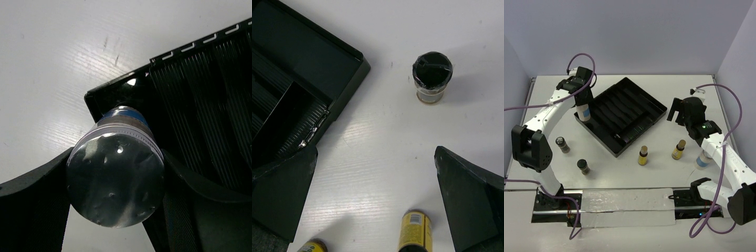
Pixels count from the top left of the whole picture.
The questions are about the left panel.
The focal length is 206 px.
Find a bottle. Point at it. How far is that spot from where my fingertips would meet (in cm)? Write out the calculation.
Where the fingertips would meet: at (117, 151), depth ~ 14.9 cm
Bottle: at (115, 191), depth ~ 11.1 cm
Ahead = object depth - fingertip depth = 11.1 - 14.9 = -3.8 cm
Right of the fingertips ~ 0.0 cm
Down from the fingertips ~ 1.7 cm
Total distance = sqrt(ahead**2 + right**2 + down**2) = sqrt((-3.8)**2 + 0.0**2 + 1.7**2) = 4.2 cm
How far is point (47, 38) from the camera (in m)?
0.296
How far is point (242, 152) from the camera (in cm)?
29.8
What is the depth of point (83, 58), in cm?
29.8
